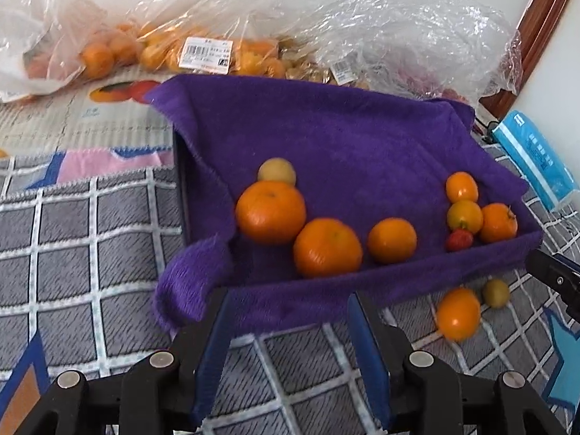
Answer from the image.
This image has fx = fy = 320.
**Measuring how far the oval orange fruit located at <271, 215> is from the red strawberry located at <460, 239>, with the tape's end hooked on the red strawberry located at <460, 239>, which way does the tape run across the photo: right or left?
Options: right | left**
left

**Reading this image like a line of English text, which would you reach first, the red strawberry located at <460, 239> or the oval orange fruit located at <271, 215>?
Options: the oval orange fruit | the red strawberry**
the oval orange fruit

